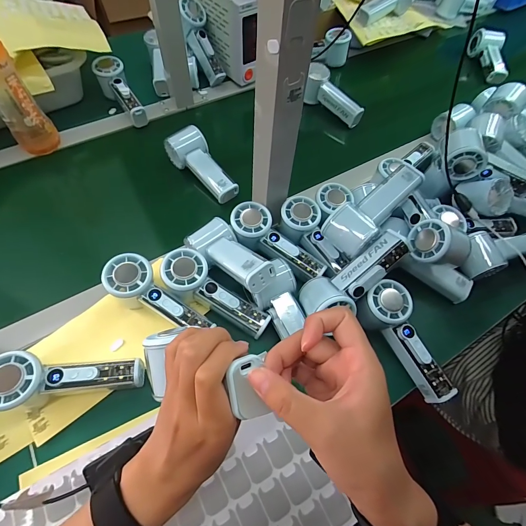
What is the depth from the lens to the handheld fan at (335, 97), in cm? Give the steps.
Edges: (307, 79), (364, 112)
True size across the view ≈ 13.4 cm
Apparent size = √((364 - 307)² + (112 - 79)²) = 66 px
Focal length ≈ 310 px
Distance = focal length × true size / apparent size = 310 × 13.4 / 66 = 62.9 cm
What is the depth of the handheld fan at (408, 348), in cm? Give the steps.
Edges: (377, 283), (437, 403)
True size across the view ≈ 17.3 cm
Apparent size = √((437 - 377)² + (403 - 283)²) = 134 px
Distance = focal length × true size / apparent size = 310 × 17.3 / 134 = 40.0 cm
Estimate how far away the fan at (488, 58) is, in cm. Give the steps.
Edges: (487, 29), (487, 83)
True size across the view ≈ 13.0 cm
Apparent size = 83 - 29 = 54 px
Distance = focal length × true size / apparent size = 310 × 13.0 / 54 = 74.6 cm
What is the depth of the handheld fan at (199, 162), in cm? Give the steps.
Edges: (176, 132), (225, 203)
True size across the view ≈ 14.7 cm
Apparent size = √((225 - 176)² + (203 - 132)²) = 86 px
Distance = focal length × true size / apparent size = 310 × 14.7 / 86 = 53.0 cm
